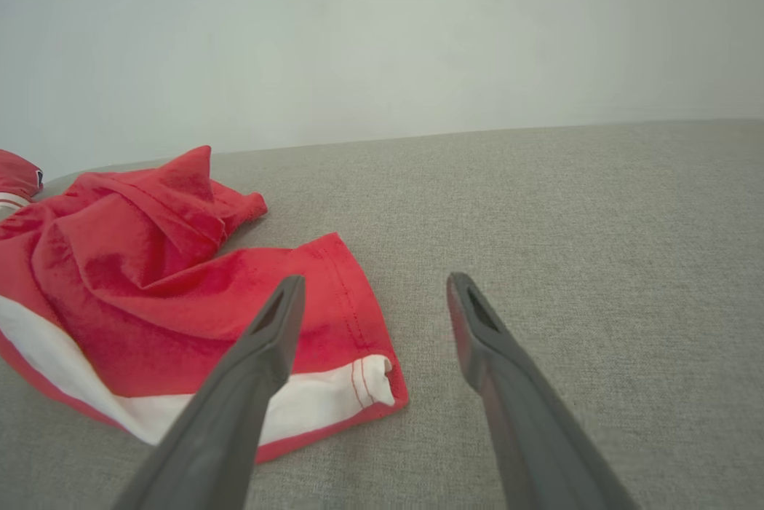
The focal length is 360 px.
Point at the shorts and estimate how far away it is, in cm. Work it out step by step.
Location: (141, 291)
Edges: (22, 376), (348, 250)
Size in the image = √((348 - 22)² + (376 - 250)²) = 350 px
True size ≈ 18.5 cm
Distance from the camera = focal length · true size / size in the image = 360 · 18.5 / 350 = 19.0 cm
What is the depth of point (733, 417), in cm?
14.4
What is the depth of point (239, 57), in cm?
56.7
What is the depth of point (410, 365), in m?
0.18
